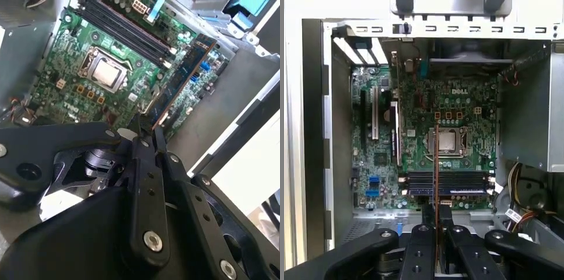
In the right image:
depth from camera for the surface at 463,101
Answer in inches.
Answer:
16
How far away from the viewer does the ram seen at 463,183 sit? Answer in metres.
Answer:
0.39
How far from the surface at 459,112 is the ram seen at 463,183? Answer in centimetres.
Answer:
12
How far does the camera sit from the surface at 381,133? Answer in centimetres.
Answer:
39
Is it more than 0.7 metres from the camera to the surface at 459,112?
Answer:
nope
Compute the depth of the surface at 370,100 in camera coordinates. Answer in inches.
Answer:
15
